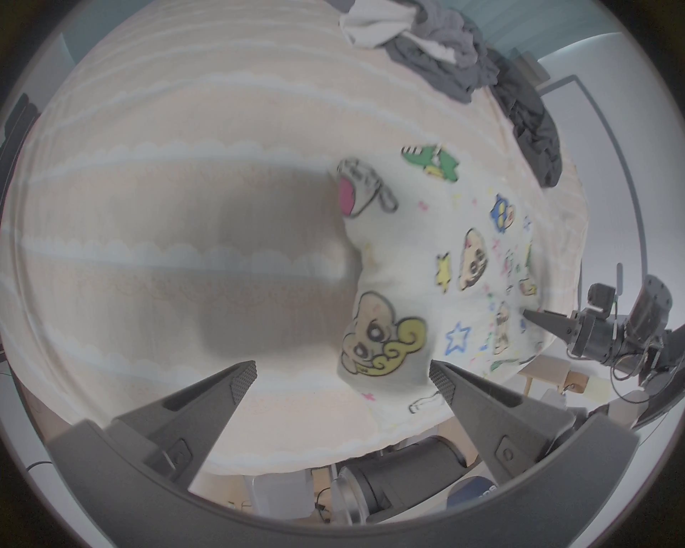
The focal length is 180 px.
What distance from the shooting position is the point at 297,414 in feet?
0.371

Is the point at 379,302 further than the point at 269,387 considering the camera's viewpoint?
No

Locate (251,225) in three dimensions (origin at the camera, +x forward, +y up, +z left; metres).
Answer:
(0.106, 0.031, 0.056)

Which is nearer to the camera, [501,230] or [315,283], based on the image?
[315,283]

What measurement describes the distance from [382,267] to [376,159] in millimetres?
62

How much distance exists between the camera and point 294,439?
11.2 centimetres

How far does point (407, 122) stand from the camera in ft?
0.493

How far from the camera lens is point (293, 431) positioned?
11.2cm

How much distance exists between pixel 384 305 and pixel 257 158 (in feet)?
0.406

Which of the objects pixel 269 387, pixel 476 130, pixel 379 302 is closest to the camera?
pixel 379 302

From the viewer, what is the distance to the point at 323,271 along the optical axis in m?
0.120

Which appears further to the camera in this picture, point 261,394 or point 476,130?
point 476,130

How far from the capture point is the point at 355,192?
9.1cm

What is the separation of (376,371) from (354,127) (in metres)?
0.178

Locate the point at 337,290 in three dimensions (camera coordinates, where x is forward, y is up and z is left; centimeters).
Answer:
(12.4, -1.1, 0.3)

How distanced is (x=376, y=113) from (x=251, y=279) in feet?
0.589

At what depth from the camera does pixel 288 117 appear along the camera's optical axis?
0.113 m

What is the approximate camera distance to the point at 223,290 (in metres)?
0.100

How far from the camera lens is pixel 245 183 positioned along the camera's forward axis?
0.105 meters

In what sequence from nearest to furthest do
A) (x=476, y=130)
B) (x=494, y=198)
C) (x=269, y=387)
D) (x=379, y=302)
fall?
(x=379, y=302) → (x=269, y=387) → (x=494, y=198) → (x=476, y=130)

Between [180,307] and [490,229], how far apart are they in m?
0.248

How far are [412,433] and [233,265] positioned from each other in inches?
9.14

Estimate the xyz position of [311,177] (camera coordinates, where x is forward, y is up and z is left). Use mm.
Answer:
(119, 67, 21)
